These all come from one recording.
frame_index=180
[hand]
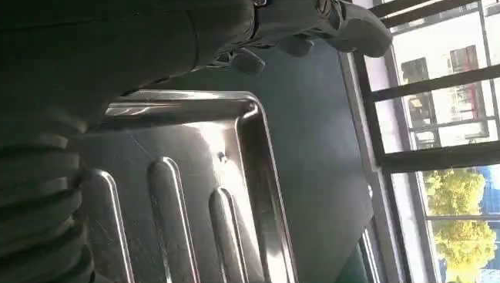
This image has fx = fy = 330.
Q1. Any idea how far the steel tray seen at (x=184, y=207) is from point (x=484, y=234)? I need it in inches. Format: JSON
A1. {"answer_in": 99.7}

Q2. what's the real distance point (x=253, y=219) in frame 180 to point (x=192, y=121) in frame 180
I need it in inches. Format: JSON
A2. {"answer_in": 3.7}

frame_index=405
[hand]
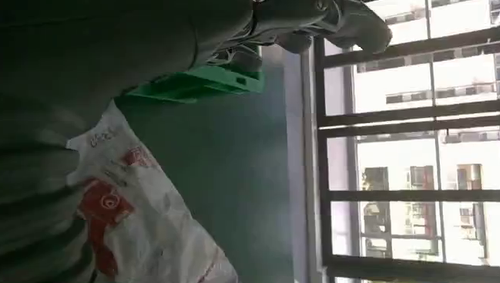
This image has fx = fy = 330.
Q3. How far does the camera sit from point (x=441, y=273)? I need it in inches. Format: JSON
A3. {"answer_in": 80.4}

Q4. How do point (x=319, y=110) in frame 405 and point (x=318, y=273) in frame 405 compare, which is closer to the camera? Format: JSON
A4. {"answer": "point (x=318, y=273) in frame 405"}

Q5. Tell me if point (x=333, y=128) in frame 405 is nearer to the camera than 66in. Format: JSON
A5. {"answer": false}

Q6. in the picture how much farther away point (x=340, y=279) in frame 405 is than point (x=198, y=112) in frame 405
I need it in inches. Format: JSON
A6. {"answer_in": 77.1}

